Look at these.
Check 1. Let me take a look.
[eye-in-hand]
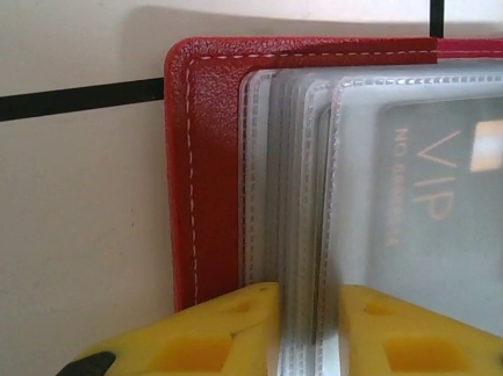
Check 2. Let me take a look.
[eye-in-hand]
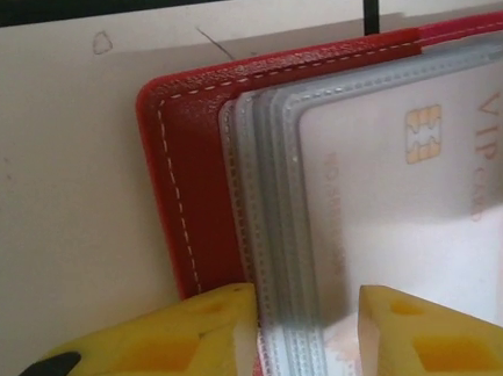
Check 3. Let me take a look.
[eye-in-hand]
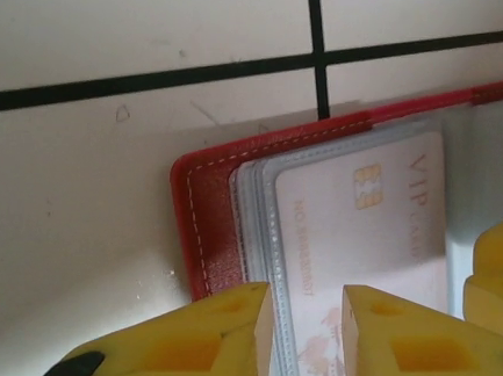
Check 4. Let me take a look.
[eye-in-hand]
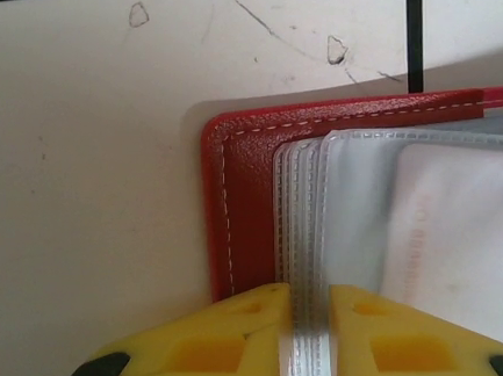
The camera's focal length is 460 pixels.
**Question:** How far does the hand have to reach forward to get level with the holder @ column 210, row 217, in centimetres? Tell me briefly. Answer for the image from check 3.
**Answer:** Something like 1.9 centimetres.

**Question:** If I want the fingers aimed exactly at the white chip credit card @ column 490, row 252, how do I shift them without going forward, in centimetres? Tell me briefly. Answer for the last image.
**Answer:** 3.6 centimetres right and 1.3 centimetres up, roughly.

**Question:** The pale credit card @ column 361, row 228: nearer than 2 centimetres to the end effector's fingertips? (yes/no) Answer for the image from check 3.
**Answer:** no

